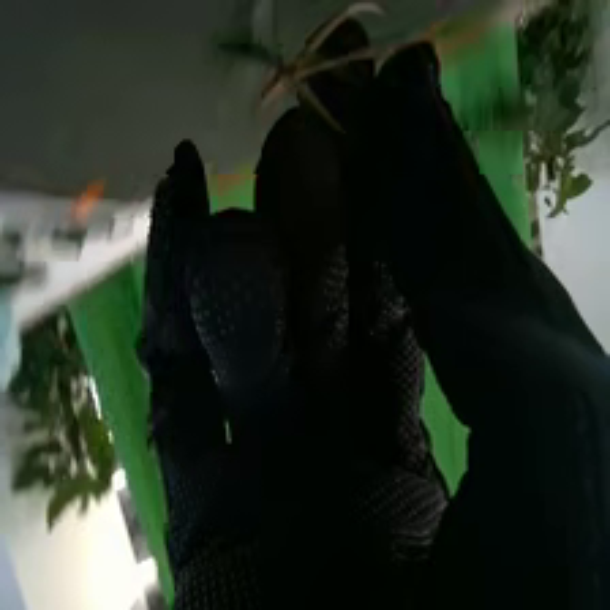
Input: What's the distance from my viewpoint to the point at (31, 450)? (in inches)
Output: around 84.9 inches
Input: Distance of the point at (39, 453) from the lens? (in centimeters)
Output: around 217.0 centimeters
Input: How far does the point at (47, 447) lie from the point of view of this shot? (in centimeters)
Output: around 217.7 centimeters
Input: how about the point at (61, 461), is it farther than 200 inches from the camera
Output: nope
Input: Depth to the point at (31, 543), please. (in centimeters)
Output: around 218.3 centimeters
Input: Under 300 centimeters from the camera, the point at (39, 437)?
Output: yep
